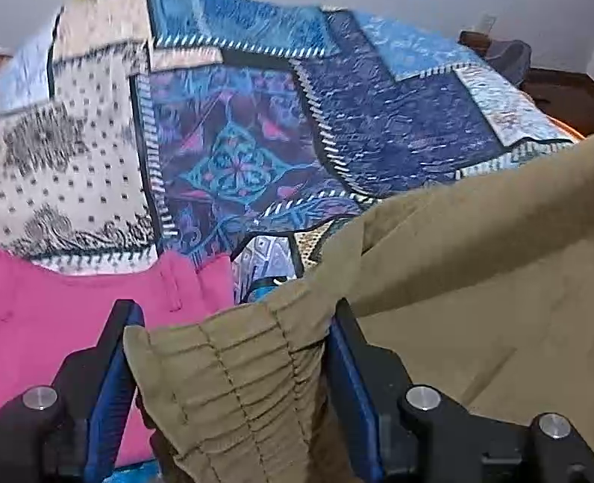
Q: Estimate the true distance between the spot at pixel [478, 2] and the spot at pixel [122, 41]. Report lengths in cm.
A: 153.7
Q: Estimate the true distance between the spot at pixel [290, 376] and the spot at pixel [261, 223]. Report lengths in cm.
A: 26.7
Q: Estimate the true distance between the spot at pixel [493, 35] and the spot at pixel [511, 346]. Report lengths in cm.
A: 189.4
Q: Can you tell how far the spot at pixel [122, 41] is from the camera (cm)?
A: 47.7
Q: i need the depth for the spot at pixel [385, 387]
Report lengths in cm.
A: 8.5
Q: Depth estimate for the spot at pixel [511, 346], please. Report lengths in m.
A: 0.153
